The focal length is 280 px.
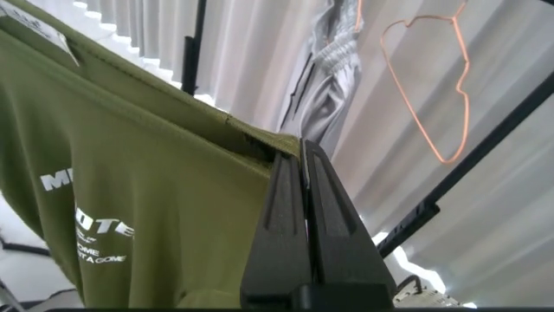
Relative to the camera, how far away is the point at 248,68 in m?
1.475

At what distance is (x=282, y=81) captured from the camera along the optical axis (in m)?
1.402

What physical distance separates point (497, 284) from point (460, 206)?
14.34 inches

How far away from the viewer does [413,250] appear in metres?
1.315

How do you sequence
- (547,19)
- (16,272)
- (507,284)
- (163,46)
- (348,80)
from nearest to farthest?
(348,80), (547,19), (16,272), (507,284), (163,46)

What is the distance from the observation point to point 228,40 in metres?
1.511

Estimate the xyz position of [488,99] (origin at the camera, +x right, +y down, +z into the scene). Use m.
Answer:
(0.695, -0.184, 0.895)

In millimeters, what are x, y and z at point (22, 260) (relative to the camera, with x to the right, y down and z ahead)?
(-831, 344, 910)

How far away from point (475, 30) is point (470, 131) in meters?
0.322

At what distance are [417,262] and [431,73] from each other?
880mm

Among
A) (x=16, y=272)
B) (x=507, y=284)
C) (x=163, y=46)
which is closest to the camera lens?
(x=16, y=272)

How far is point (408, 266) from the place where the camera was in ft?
4.368

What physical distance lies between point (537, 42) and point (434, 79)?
0.273m

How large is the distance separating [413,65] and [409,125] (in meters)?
0.226

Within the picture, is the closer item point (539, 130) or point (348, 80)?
point (348, 80)

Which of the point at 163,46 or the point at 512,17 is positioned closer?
the point at 512,17

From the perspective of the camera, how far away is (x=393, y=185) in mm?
1233

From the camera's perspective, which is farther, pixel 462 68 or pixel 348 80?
pixel 462 68

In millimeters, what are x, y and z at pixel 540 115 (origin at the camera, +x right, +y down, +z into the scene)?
(804, -122, 831)

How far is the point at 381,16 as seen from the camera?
1.002 metres

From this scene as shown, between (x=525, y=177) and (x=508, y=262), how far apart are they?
1.197 feet

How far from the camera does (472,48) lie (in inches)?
34.07

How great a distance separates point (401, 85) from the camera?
105.1 centimetres
